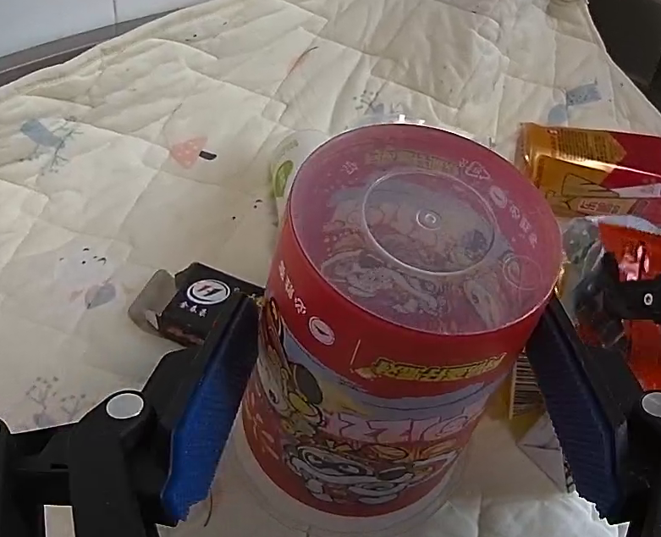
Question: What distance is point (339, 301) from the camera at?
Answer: 3.4 in.

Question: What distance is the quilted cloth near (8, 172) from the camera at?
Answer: 12.2 in.

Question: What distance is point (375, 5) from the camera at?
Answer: 15.6 in.

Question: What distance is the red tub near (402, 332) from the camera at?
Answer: 3.3 in.

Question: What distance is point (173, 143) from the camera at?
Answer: 14.6 in.

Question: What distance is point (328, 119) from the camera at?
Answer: 15.9 in.

